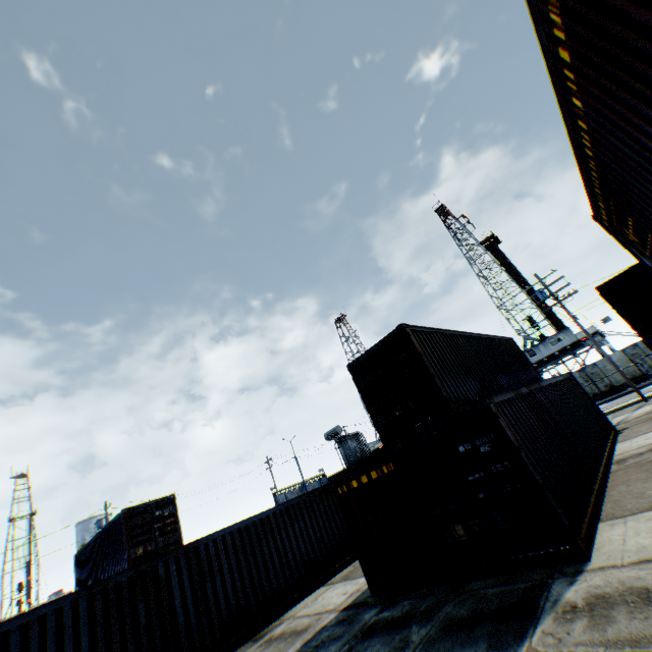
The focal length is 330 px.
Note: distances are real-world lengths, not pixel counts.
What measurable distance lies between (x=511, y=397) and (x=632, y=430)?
32.5 ft

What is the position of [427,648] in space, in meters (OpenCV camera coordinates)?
(1.59, 5.05, 5.10)

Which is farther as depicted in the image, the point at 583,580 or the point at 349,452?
the point at 349,452

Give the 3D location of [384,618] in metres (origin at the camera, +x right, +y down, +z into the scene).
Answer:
(1.22, 6.10, 6.79)

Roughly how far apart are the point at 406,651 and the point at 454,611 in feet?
3.71

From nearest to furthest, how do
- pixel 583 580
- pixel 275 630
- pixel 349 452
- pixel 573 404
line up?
pixel 583 580 → pixel 275 630 → pixel 573 404 → pixel 349 452

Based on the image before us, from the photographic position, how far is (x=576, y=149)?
570 cm

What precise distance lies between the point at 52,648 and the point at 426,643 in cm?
818

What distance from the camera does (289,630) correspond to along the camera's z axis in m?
8.70

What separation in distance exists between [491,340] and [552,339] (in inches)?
1184

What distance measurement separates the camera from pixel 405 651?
5285mm

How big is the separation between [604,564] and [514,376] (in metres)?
10.5

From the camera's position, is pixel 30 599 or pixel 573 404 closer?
pixel 573 404

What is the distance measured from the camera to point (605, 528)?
6281mm

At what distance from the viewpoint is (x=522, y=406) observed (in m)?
8.15

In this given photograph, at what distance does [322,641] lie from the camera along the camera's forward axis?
7.10 m

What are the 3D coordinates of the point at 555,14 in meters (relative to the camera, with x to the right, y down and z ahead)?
(2.25, -3.05, 3.19)

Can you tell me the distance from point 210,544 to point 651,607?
10476 millimetres

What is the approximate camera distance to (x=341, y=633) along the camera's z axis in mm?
7055

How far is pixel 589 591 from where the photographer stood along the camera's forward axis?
4.67 meters

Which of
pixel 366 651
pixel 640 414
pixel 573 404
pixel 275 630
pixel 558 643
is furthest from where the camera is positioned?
pixel 640 414

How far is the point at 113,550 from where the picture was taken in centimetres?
1738

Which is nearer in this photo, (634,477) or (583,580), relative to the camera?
(583,580)
